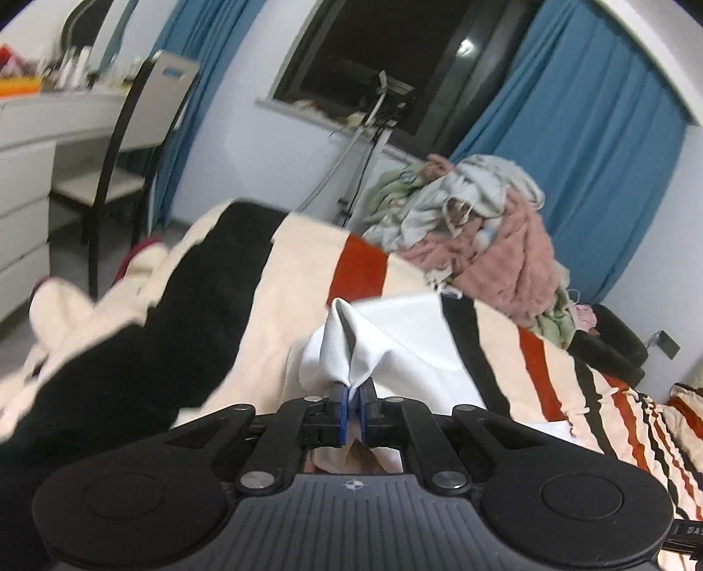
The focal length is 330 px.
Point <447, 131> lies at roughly 61.5 in from the camera.
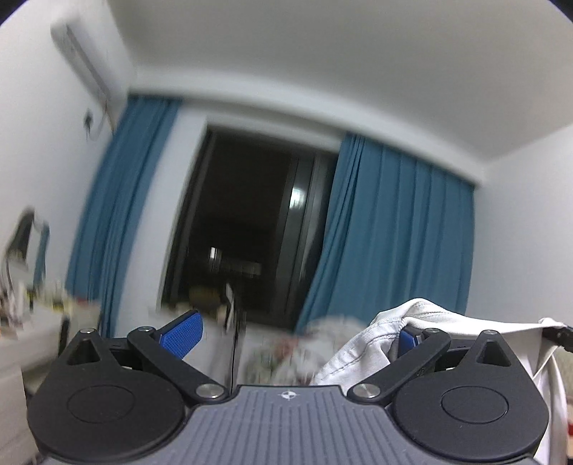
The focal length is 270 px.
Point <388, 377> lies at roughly 2.6 in from the camera.
